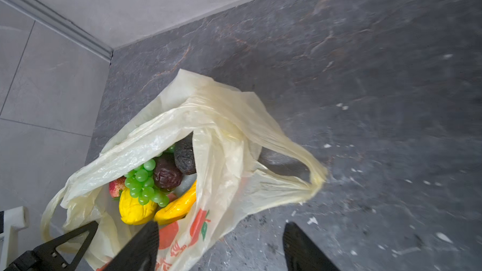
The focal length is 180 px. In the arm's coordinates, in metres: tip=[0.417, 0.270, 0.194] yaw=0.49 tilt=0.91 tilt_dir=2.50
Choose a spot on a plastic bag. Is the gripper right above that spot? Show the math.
Plastic bag: at (201, 105)
Where the gripper would land: (284, 206)
Offset right in the image ≈ -0.045 m
Offset up in the image ≈ 0.094 m
Image right, in the arm's axes = (cos(yaw), sin(yaw)) = (cos(0.49), sin(0.49)) = (0.882, 0.471)
Image up, in the arm's axes = (-sin(yaw), cos(yaw)) = (-0.471, 0.882)
Move = offset right · image right + offset up · image up = -0.045 · (0.882, 0.471) + 0.094 · (-0.471, 0.882) = (-0.084, 0.062) m
New position = tip + move = (0.417, 0.270) + (-0.084, 0.062) = (0.333, 0.332) m
Length of the move = √((-0.084)² + 0.062²) = 0.104 m
Lined up (within 0.02 m)? 0.104 ≥ 0.02, so no
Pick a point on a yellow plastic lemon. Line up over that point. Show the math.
Yellow plastic lemon: at (137, 214)
Where the gripper would land: (284, 206)
Offset right in the image ≈ -0.241 m
Offset up in the image ≈ -0.014 m
Image right, in the arm's axes = (cos(yaw), sin(yaw)) = (cos(0.49), sin(0.49)) = (0.882, 0.471)
Image up, in the arm's axes = (-sin(yaw), cos(yaw)) = (-0.471, 0.882)
Move = offset right · image right + offset up · image up = -0.241 · (0.882, 0.471) + (-0.014) · (-0.471, 0.882) = (-0.206, -0.126) m
New position = tip + move = (0.417, 0.270) + (-0.206, -0.126) = (0.211, 0.144) m
Length of the move = √((-0.206)² + (-0.126)²) = 0.241 m
Lined up already (within 0.02 m)? 0.241 ≥ 0.02, so no
